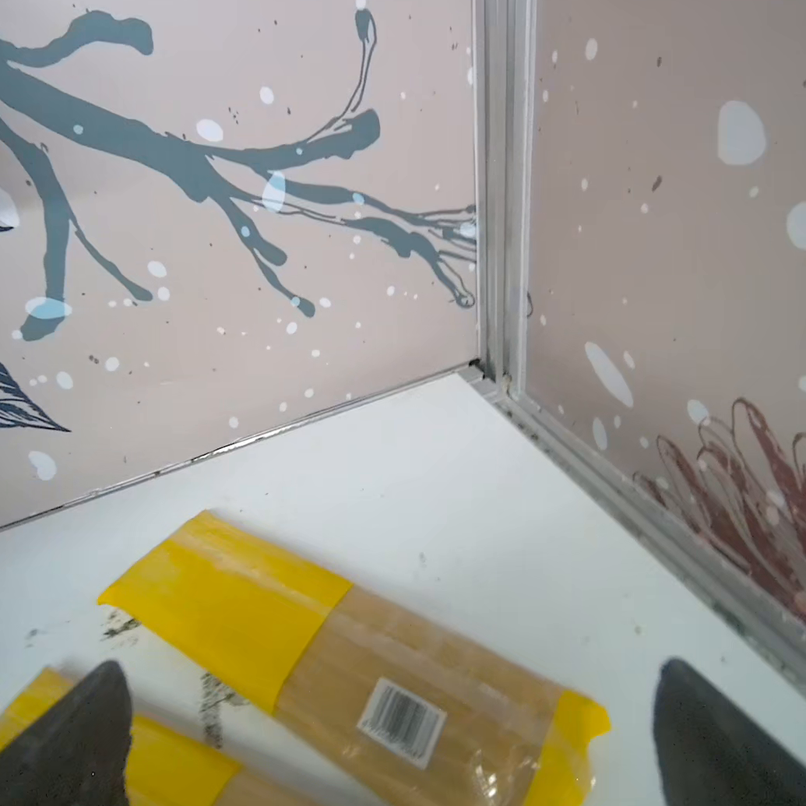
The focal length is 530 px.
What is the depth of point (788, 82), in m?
0.264
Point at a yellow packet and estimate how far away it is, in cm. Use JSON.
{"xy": [456, 732], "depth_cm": 25.2}
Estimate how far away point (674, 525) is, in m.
0.428
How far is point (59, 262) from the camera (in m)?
0.411
